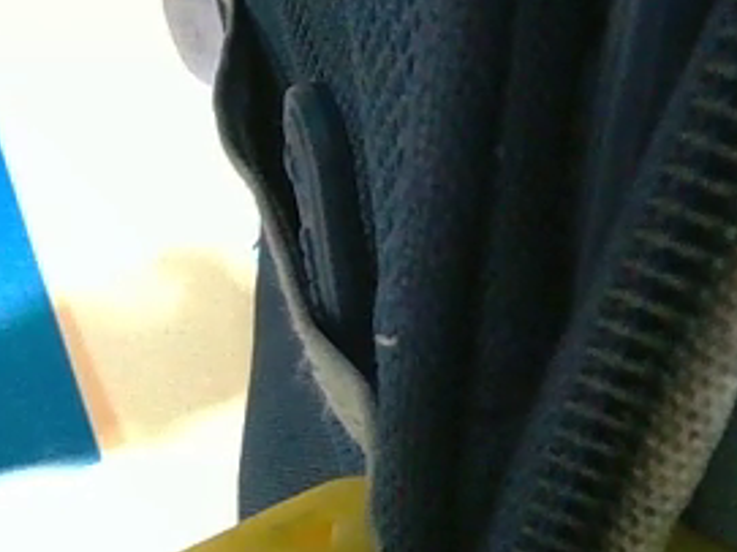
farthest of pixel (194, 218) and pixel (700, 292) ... pixel (194, 218)
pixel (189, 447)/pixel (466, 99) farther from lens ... pixel (189, 447)
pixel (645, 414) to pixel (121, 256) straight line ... 25 inches
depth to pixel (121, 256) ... 26 inches
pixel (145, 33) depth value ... 25 inches
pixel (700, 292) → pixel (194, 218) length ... 25 inches
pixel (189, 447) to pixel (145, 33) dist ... 10 inches
